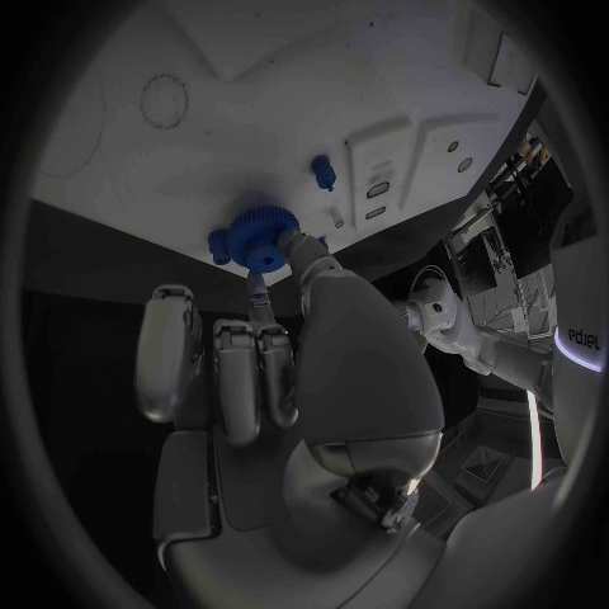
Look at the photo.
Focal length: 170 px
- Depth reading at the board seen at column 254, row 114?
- 67 mm.
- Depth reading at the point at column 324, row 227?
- 193 mm.
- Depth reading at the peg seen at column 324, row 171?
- 105 mm.
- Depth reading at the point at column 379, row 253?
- 347 mm.
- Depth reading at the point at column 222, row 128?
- 67 mm.
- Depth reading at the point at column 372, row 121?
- 84 mm.
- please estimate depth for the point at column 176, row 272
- 164 mm.
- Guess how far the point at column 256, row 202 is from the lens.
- 126 mm.
